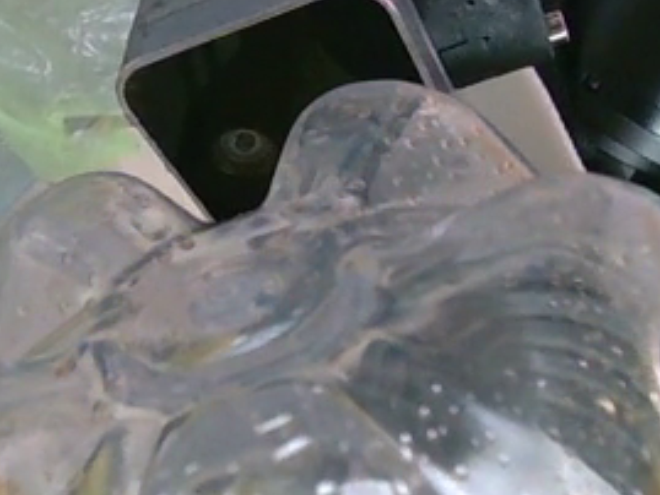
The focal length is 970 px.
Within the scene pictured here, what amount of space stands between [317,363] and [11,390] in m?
0.022

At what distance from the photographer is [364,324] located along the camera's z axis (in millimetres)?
65

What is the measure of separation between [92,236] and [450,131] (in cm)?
3.5

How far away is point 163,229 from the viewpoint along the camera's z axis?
8.6 centimetres

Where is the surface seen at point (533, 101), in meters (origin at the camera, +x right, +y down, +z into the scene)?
(0.031, -0.022, 0.147)

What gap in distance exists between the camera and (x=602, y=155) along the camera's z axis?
215mm

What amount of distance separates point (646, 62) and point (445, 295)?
158 millimetres

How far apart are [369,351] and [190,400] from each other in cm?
1.2

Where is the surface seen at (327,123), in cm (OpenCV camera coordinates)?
(0.0, -1.2, 9.4)

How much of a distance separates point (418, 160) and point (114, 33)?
0.977 feet

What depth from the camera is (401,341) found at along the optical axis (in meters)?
0.063

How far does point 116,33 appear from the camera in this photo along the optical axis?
1.197ft

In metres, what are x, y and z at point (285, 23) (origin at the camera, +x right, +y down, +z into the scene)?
(-0.006, -0.030, 0.128)

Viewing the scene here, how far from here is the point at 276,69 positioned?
0.439 feet

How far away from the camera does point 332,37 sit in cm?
13.0

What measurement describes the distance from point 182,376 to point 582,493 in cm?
2.6

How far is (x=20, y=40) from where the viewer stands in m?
0.350

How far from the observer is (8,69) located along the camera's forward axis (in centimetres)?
36.0
